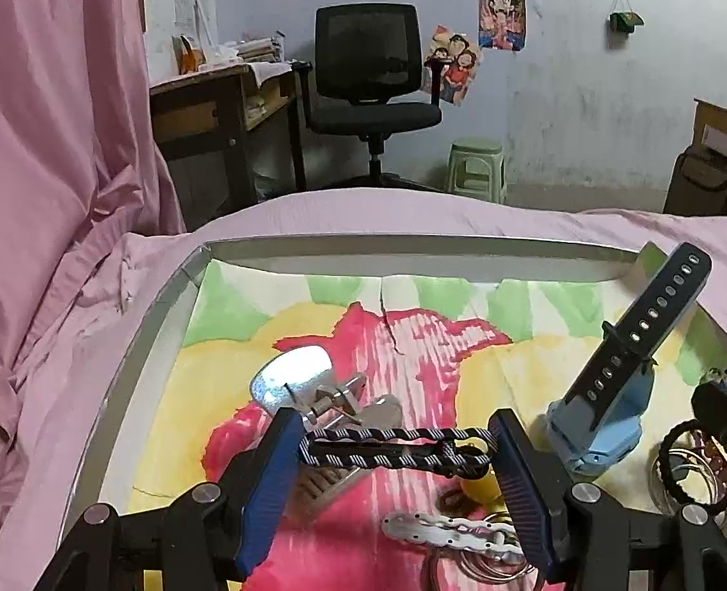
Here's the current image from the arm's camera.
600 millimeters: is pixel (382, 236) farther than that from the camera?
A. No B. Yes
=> A
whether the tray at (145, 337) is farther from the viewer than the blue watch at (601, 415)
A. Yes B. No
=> A
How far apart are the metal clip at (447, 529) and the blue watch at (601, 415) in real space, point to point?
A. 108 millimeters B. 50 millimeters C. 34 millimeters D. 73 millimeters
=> D
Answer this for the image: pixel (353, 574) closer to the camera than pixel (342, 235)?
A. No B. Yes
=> B
